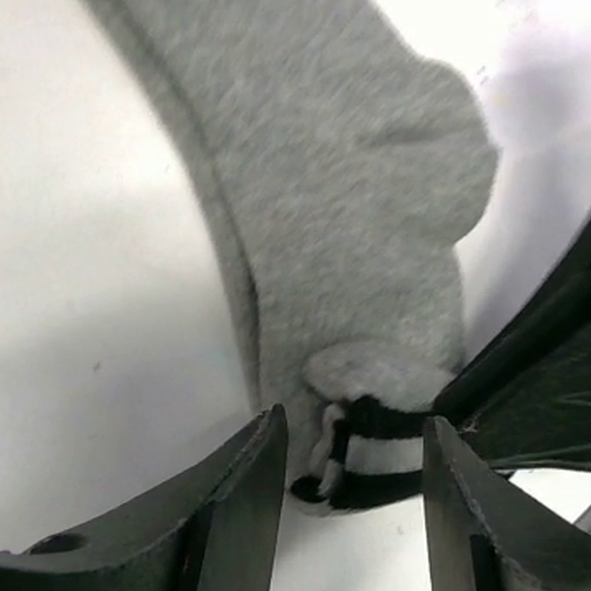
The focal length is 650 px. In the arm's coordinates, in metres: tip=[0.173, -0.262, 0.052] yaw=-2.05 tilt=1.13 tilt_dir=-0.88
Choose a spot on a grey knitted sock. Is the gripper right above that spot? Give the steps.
Grey knitted sock: at (339, 156)
Spot straight below the gripper: (264, 425)
Offset right in the picture ≈ 0.019 m
Offset up in the picture ≈ 0.081 m
Picture right, in the arm's axes = (cos(yaw), sin(yaw)) = (cos(-2.05), sin(-2.05)) = (-0.461, -0.887)
Picture up, in the arm's axes = (-sin(yaw), cos(yaw)) = (0.887, -0.461)
Move = offset right × picture right + offset up × picture up = 0.019 × (-0.461, -0.887) + 0.081 × (0.887, -0.461) = (0.063, -0.054) m
New position = tip + move = (0.173, -0.262) + (0.063, -0.054) = (0.236, -0.316) m
Distance to move = √(0.063² + (-0.054)²) = 0.083 m
Lined up (within 0.02 m)? 0.083 ≥ 0.02, so no
